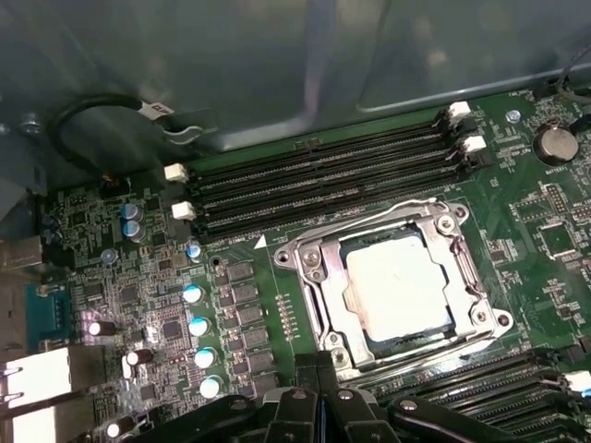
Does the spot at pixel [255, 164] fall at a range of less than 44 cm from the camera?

Yes

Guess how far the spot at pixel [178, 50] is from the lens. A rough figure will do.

13 cm

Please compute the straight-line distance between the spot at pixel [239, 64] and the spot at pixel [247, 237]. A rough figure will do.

8 cm

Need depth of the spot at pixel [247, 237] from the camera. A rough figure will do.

18 cm

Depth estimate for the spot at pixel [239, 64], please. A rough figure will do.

14 cm

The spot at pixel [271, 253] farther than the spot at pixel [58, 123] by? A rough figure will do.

5 cm

